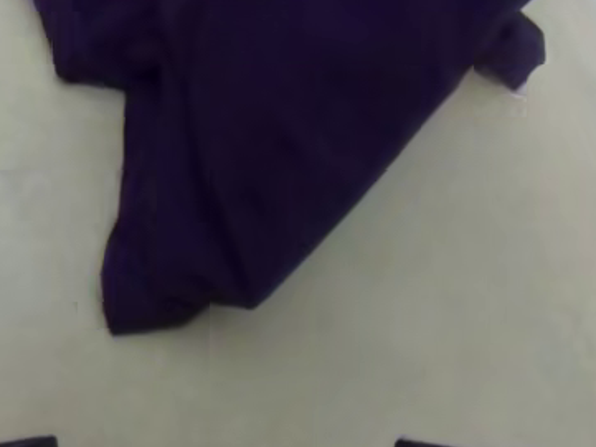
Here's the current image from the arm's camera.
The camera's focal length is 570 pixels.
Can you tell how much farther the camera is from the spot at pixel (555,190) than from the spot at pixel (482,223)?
Around 5.9 centimetres.
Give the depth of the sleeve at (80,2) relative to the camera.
Around 27.3 centimetres.
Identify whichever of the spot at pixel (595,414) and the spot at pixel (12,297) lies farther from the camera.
The spot at pixel (595,414).
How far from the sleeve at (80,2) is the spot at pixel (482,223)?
Around 26.6 centimetres.
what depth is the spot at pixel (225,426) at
Around 21.7 centimetres.
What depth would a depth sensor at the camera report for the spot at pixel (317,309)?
Around 26.2 centimetres.
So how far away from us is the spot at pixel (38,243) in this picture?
Around 21.9 centimetres.
